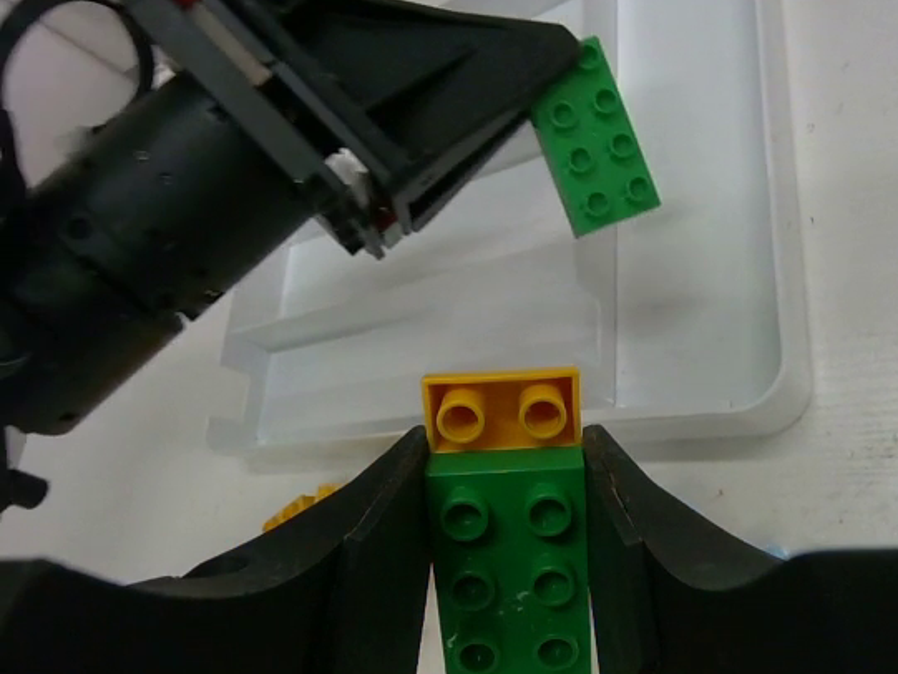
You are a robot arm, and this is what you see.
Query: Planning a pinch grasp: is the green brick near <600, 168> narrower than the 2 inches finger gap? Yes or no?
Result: Yes
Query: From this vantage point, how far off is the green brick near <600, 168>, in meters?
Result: Approximately 0.223 meters
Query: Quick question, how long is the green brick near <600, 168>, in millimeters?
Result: Approximately 50 millimeters
